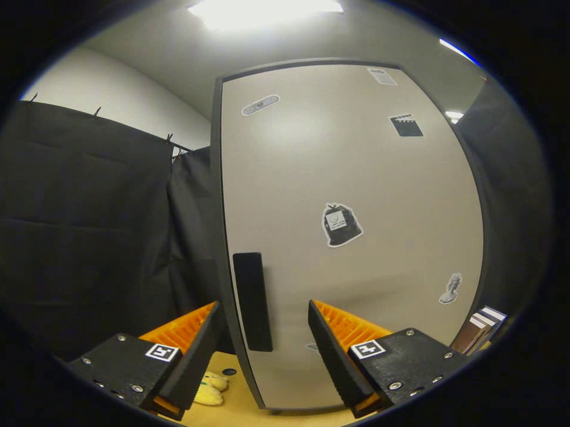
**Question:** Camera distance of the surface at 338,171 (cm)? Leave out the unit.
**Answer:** 20.8

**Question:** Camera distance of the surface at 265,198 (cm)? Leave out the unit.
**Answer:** 22.1

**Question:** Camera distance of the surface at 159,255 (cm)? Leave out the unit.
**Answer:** 85.1

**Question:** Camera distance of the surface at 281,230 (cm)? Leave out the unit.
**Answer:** 21.1

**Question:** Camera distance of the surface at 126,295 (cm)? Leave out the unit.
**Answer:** 58.5

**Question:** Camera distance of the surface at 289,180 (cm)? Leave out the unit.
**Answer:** 21.9

